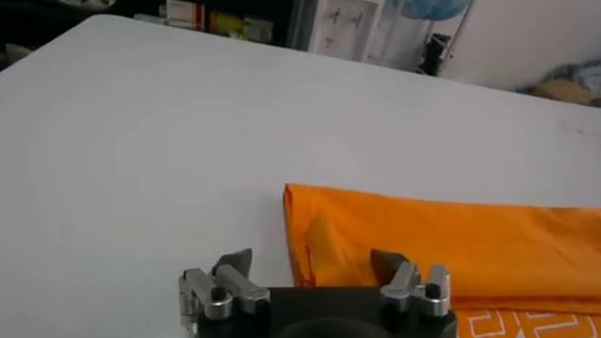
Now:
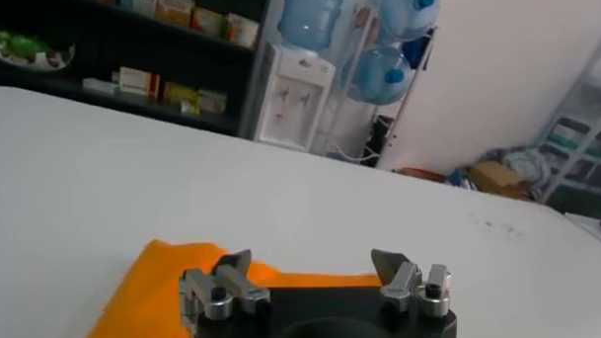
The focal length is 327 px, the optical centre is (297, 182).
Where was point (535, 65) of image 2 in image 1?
out of view
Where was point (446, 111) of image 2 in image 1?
[511, 23]
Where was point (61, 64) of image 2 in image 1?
[110, 1]
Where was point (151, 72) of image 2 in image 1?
[196, 2]
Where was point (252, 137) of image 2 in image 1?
hidden
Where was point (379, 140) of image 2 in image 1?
[433, 62]
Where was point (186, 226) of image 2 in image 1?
[302, 129]
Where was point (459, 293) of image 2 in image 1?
[560, 188]
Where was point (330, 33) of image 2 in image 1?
out of view
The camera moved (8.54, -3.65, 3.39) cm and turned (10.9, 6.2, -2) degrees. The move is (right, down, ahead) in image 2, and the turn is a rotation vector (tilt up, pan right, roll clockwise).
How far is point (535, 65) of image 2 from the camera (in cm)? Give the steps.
In image 1: out of view, so can't triangulate
Depth ≈ 203.6 cm
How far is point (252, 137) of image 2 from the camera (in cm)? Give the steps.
In image 1: hidden, so can't triangulate
Depth ≈ 158.7 cm
